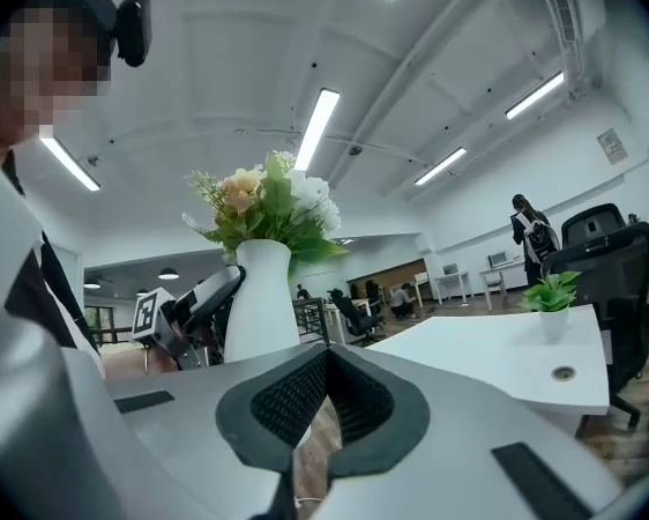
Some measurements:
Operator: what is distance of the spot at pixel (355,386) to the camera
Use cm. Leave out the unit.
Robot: 7.5
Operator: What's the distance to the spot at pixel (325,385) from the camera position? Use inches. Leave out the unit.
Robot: 3.7
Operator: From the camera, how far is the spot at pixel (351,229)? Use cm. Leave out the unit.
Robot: 398.4
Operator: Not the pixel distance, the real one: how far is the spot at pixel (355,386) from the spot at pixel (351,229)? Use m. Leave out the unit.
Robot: 4.033
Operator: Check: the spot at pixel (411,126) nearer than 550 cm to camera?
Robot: Yes.
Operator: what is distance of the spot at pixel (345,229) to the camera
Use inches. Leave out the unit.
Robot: 155.1
